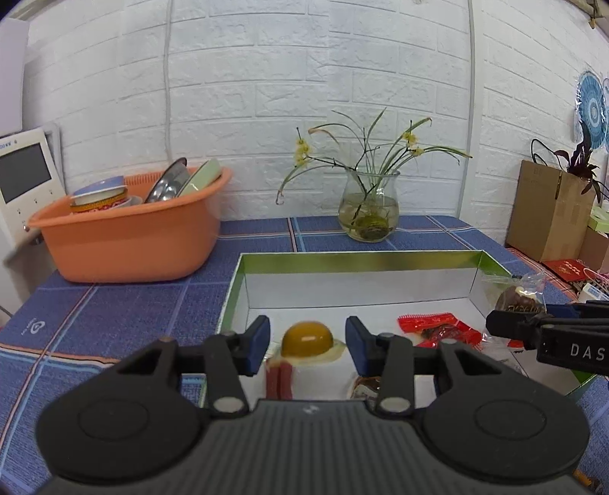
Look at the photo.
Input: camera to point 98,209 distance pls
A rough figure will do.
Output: around 33 cm
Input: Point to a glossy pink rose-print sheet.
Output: not found
